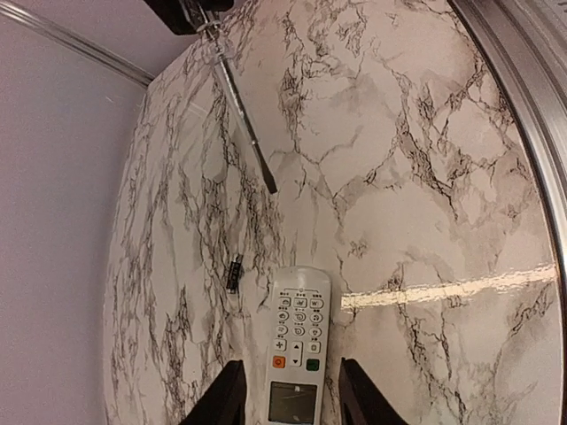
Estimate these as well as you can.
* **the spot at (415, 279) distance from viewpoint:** 20 cm.
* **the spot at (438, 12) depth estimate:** 23 cm.
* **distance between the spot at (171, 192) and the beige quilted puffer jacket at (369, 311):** Not in view.
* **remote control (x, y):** (298, 342)
